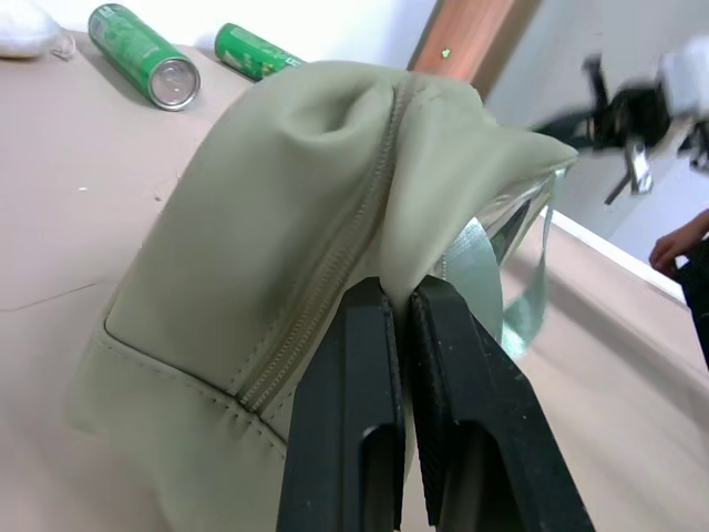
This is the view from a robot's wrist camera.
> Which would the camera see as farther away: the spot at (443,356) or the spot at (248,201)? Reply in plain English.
Between the spot at (443,356) and the spot at (248,201), the object deeper in the scene is the spot at (248,201).
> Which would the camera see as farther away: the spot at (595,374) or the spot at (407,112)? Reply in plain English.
Between the spot at (595,374) and the spot at (407,112), the object deeper in the scene is the spot at (595,374).
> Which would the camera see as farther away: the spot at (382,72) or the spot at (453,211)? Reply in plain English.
Between the spot at (382,72) and the spot at (453,211), the object deeper in the scene is the spot at (382,72).
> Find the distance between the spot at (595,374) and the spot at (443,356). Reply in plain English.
In the real scene, the spot at (595,374) and the spot at (443,356) are separated by 36.3 cm, point to point.
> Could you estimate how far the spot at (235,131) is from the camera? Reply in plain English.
From the viewpoint of this photo, the spot at (235,131) is 10.7 cm away.
